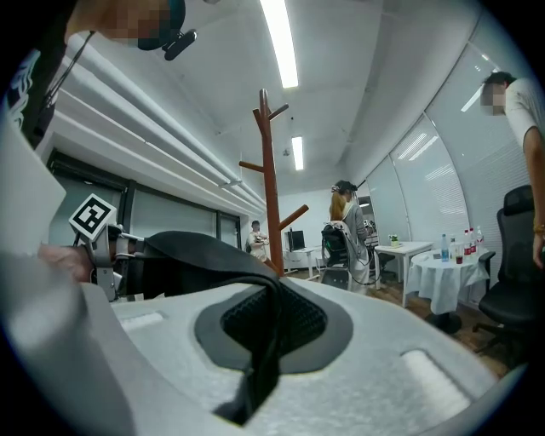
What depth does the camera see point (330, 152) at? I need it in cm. ~360.6 cm
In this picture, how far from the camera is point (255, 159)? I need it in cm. ~354.8 cm
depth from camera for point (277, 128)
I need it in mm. ~2591 mm
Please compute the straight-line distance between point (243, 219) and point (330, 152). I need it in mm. ~3398 mm
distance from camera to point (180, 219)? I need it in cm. ~178.6 cm
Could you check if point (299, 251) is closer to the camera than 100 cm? no
